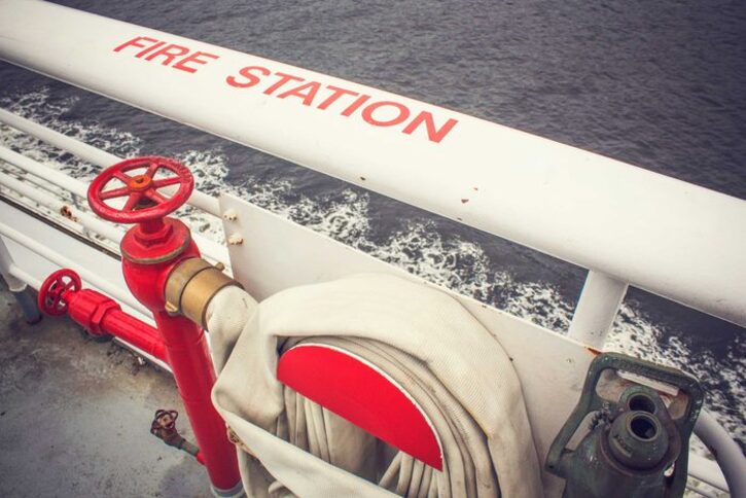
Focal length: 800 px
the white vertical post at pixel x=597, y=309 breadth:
0.05 meters
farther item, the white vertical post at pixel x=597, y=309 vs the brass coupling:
the brass coupling
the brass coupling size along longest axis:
0.11 meters
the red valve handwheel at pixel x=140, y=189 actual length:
0.17 meters
